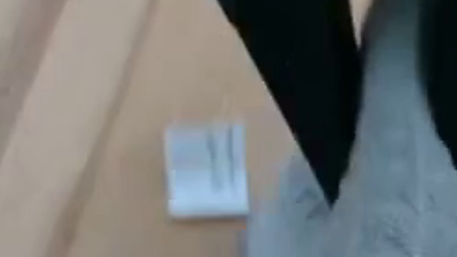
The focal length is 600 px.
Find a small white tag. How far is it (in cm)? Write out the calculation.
Location: (204, 172)
Edges: (166, 173), (245, 169)
Apparent span = √((245 − 166)² + (173 − 169)²) = 79 px
Actual span ≈ 3.5 cm
Distance = focal length × actual span ÷ apparent span = 600 × 3.5 ÷ 79 = 26.6 cm
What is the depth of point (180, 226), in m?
0.258
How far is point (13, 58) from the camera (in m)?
0.287
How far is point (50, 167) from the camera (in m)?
0.269
